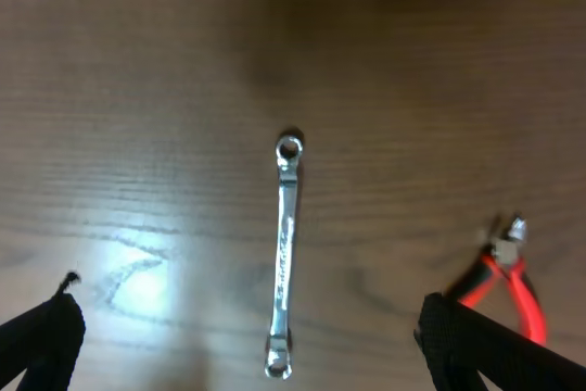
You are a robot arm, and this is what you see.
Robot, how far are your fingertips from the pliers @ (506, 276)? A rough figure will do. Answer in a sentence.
From the fingertips, the distance to the pliers @ (506, 276) comes to 22 cm.

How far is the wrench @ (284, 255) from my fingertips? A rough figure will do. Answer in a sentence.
Measured at the fingertips, my distance to the wrench @ (284, 255) is 13 cm.

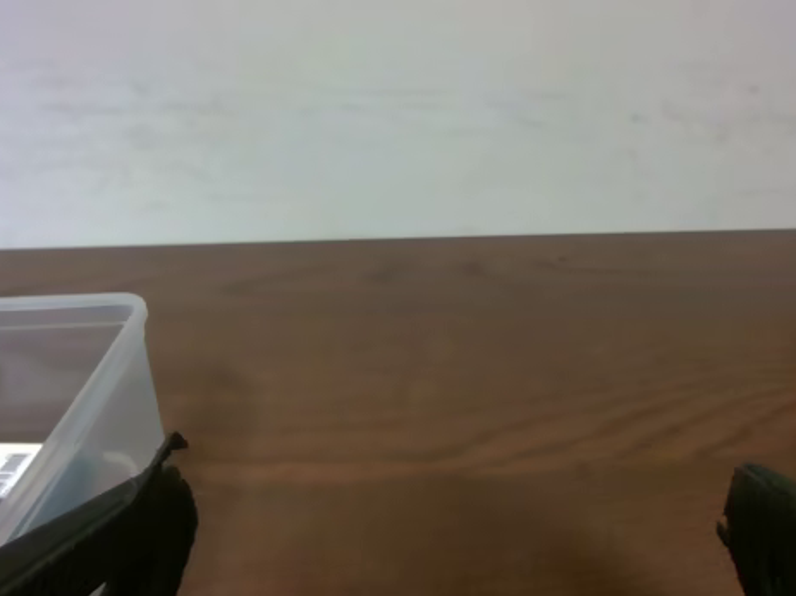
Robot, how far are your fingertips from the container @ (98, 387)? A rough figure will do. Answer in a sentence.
From the fingertips, the distance to the container @ (98, 387) comes to 21 cm.

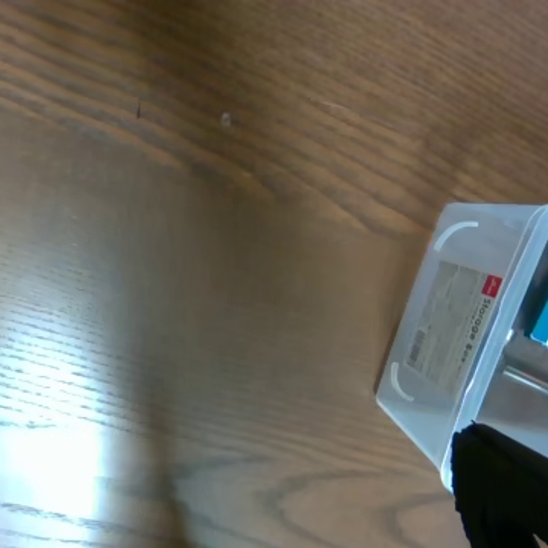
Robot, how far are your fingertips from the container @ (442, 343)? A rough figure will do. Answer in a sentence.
From the fingertips, the distance to the container @ (442, 343) comes to 28 cm.

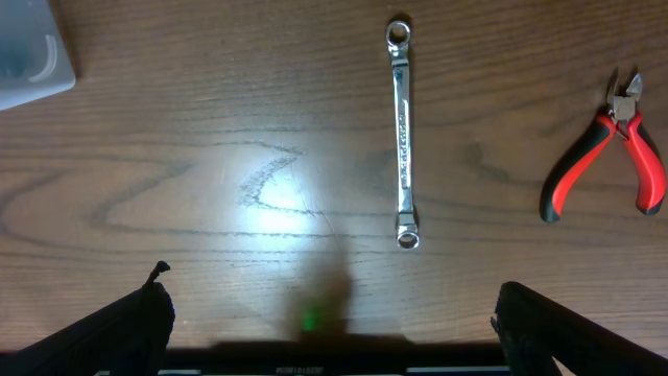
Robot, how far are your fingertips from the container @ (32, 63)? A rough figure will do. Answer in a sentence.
From the fingertips, the distance to the container @ (32, 63) comes to 27 cm.

